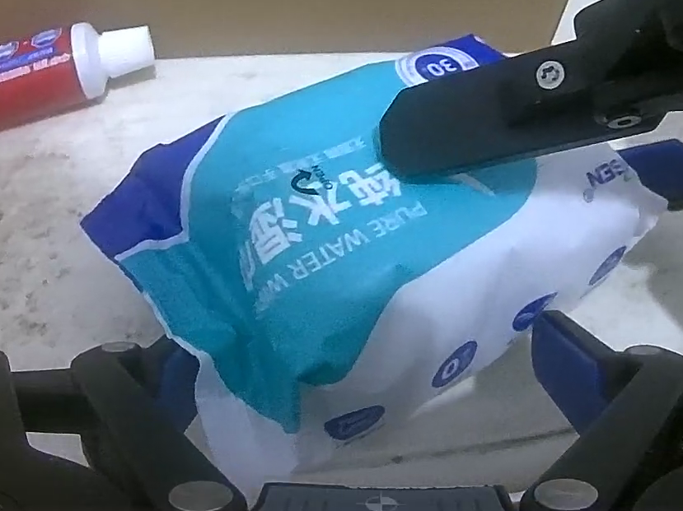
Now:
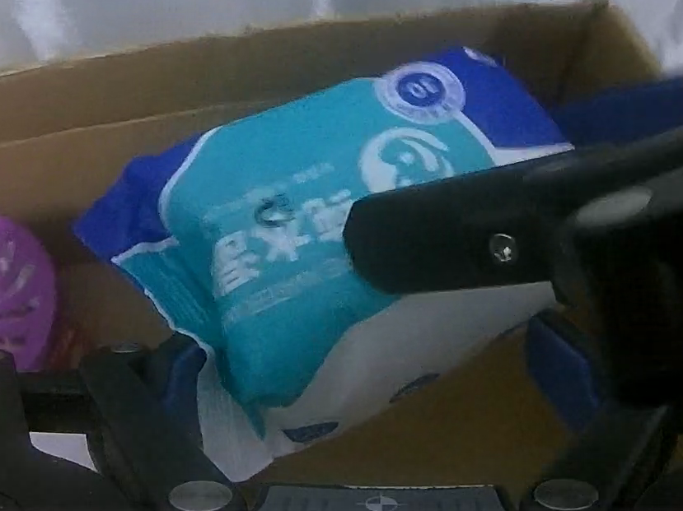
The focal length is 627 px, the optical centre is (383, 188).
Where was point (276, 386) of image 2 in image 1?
moved
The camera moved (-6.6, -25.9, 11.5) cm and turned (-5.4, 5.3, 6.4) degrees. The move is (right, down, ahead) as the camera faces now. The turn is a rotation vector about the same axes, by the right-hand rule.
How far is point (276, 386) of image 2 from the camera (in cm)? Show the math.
Same point in image 1: it moved, so can't triangulate
Estimated depth ≈ 11.9 cm
